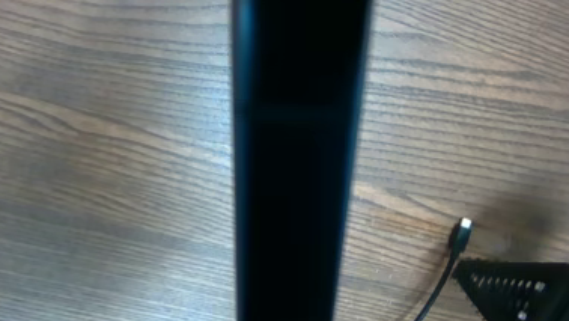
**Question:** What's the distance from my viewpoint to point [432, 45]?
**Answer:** It's 37.8 cm away.

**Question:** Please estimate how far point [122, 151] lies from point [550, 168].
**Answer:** Looks like 34.1 cm.

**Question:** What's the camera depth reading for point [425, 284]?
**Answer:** Estimated at 39.9 cm.

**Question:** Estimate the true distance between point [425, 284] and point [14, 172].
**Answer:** About 31.9 cm.

